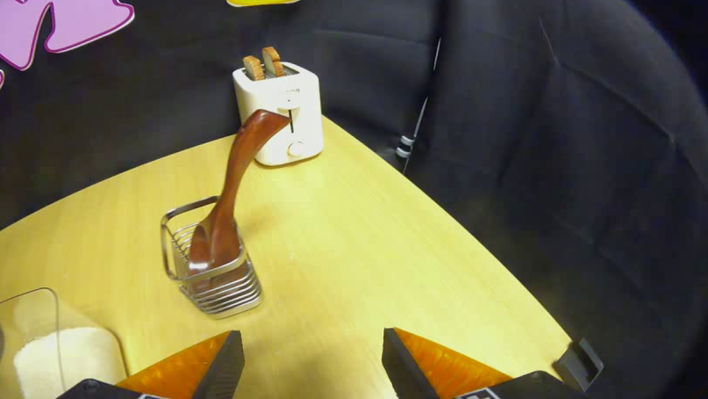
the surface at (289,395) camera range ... 8 in
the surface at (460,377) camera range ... 3 in
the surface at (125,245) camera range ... 12 in
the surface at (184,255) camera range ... 9 in
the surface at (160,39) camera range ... 12 in
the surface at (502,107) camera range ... 21 in
